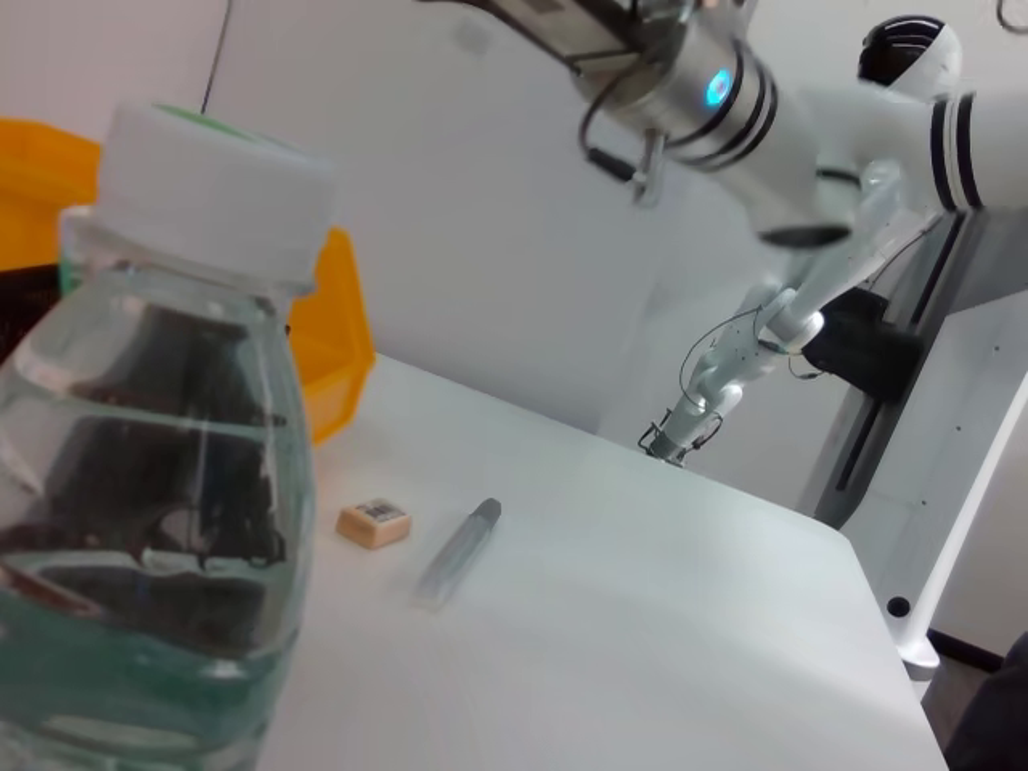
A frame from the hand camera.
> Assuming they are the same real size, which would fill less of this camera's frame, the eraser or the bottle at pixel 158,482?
the eraser
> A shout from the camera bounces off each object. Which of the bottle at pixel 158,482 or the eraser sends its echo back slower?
the eraser
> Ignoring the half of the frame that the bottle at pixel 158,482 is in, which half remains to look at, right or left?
right
